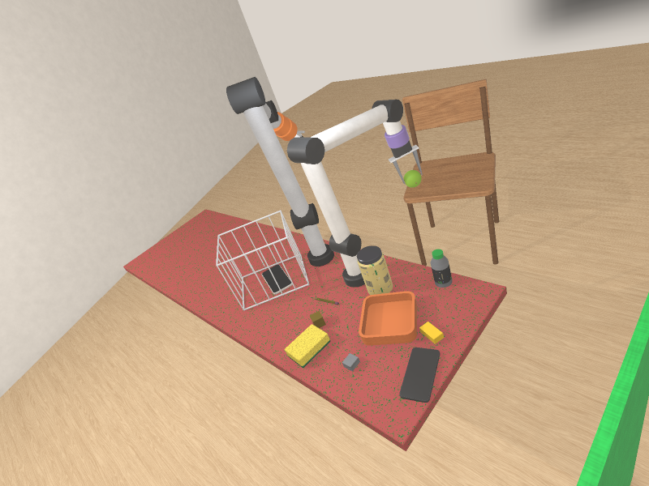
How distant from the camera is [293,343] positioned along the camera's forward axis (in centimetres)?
111.7

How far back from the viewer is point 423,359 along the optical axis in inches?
38.18

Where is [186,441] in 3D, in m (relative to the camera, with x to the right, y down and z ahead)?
(-0.637, 0.922, 1.861)

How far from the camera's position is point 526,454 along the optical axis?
1.374 metres

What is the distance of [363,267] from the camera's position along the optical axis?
44.98 inches

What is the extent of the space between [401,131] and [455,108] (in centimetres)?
99.2

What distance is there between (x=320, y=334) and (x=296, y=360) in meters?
0.095

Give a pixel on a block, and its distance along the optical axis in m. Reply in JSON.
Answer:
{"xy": [350, 362], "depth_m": 1.017}

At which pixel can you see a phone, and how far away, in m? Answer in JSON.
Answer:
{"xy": [420, 374], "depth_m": 0.939}

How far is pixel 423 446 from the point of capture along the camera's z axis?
1.503m

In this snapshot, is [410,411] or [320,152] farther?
[320,152]

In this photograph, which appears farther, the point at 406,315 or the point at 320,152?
the point at 406,315

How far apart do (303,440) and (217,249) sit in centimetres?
91.6

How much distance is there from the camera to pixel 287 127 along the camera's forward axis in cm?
149.4

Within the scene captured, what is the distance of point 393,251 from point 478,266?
0.530 metres

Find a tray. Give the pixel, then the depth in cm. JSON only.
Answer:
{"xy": [388, 318], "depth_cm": 111.8}

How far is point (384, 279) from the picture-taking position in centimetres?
116.6

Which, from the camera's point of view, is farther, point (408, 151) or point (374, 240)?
point (374, 240)

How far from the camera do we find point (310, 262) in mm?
1443

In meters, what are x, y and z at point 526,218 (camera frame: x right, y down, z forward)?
(1.185, -0.145, 2.362)
